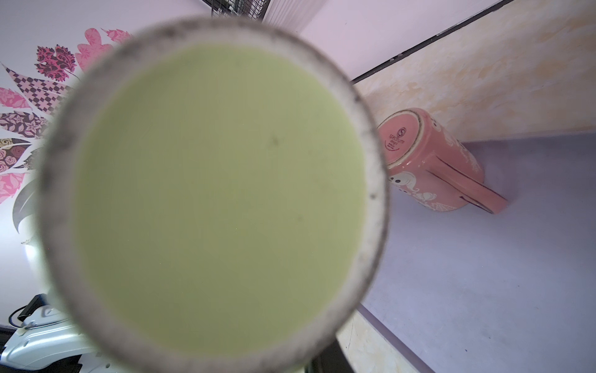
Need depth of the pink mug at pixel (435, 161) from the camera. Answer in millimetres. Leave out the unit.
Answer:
224
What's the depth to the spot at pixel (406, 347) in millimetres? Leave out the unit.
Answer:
259
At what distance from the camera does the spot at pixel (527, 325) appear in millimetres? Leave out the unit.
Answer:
187
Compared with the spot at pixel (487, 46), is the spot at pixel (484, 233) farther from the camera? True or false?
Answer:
False.
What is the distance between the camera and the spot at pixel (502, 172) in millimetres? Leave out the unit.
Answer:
246
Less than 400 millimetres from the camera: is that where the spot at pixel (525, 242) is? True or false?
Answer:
True.
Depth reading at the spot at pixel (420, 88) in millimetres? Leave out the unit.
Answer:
425
